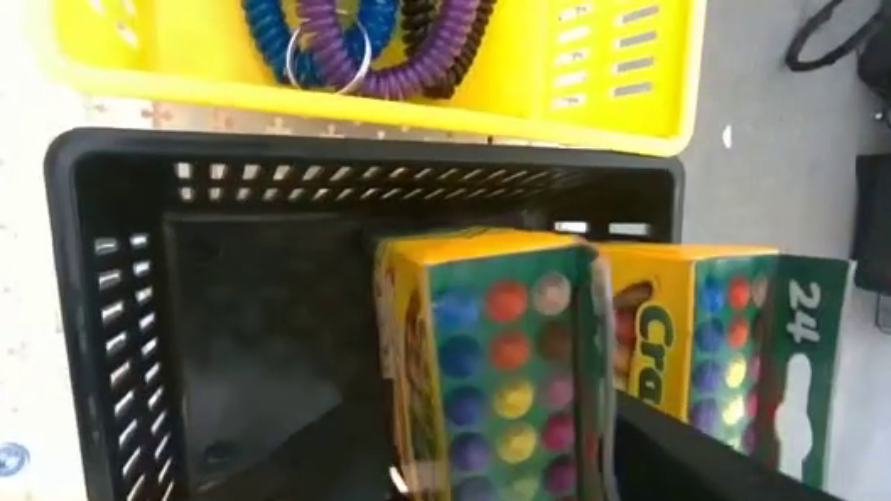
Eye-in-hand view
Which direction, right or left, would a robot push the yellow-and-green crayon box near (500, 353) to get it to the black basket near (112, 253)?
left

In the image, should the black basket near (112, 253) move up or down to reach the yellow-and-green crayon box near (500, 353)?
down

